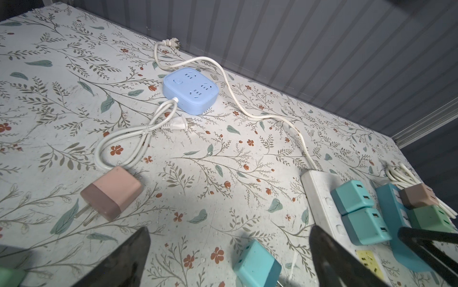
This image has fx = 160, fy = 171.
> Suppose a half-photo thumbnail must exclude the teal plug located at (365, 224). Which half, left or right, should it show?
left
> From the wrist camera's view, if the gripper slides left, is it moving toward or away from the teal plug?
away from
